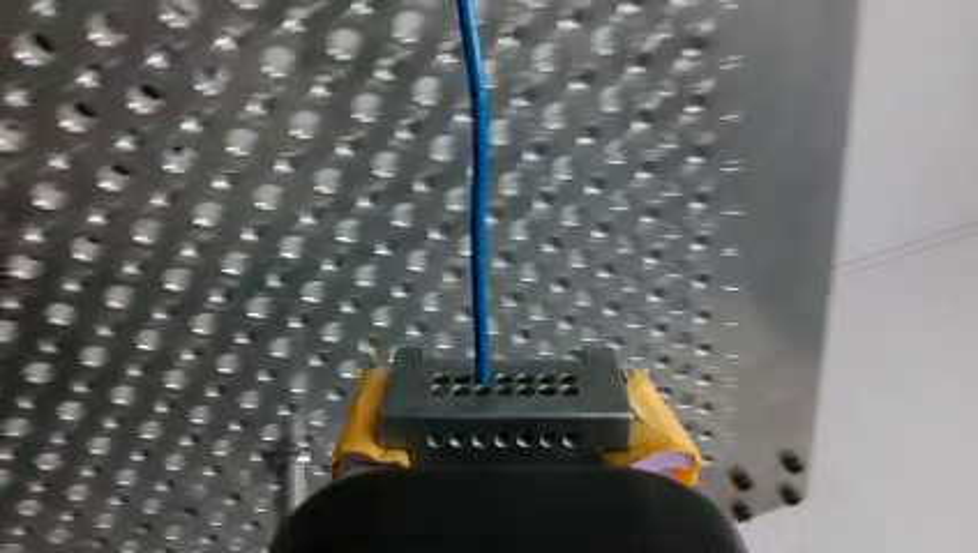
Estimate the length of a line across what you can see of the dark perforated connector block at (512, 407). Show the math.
Physical size ≈ 4.0 cm
Opposite edges: (384, 406), (628, 409)
Size in pixels = √((628 - 384)² + (409 - 406)²) = 244 px
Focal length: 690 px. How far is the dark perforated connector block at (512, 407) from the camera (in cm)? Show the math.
Distance from the camera = focal length × physical size / size in pixels = 690 × 4.0 / 244 = 11.3 cm
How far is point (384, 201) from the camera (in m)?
0.239
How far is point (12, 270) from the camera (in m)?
0.223
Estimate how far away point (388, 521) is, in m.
0.078
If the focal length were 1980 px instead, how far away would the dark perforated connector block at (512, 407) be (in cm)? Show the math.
Distance from the camera = focal length × physical size / size in pixels = 1980 × 4.0 / 244 = 32.5 cm
